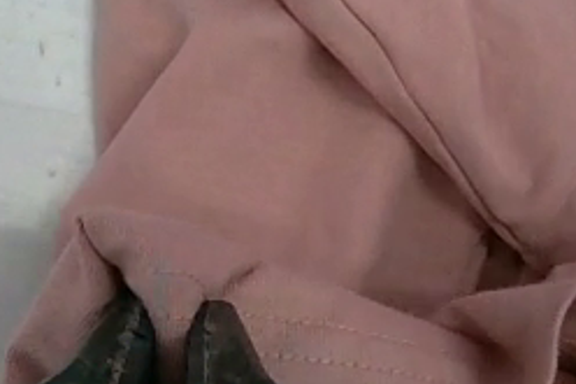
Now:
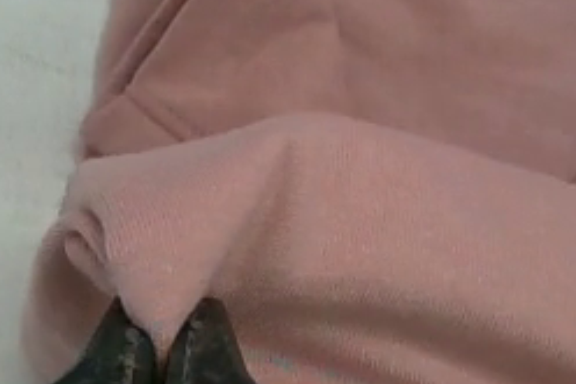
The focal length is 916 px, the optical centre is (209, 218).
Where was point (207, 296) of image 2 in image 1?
moved
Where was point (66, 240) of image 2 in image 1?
moved
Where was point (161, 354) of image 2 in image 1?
on the gripper
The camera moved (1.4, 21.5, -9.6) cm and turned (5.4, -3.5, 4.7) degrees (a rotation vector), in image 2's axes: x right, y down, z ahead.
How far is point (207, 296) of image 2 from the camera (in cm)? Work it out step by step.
Same point in image 1: it moved, so can't triangulate
Depth: about 14.7 cm
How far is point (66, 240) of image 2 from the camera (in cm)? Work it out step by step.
Same point in image 1: it moved, so can't triangulate
Depth: about 14.8 cm
